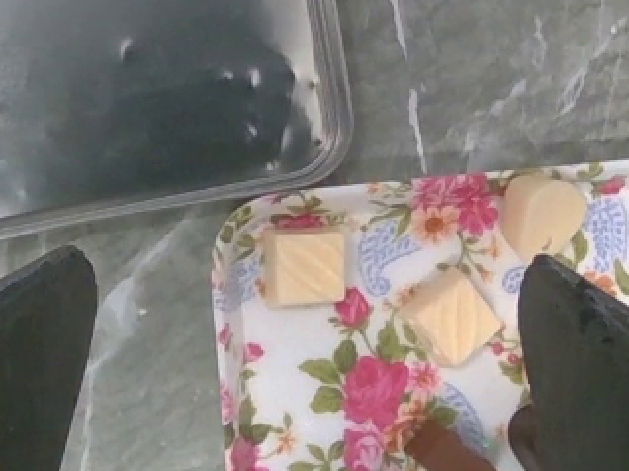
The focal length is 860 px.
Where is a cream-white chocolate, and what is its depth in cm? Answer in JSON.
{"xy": [448, 313], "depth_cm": 29.5}
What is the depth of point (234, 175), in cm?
29.2
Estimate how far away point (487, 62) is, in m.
0.315
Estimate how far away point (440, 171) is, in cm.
31.0
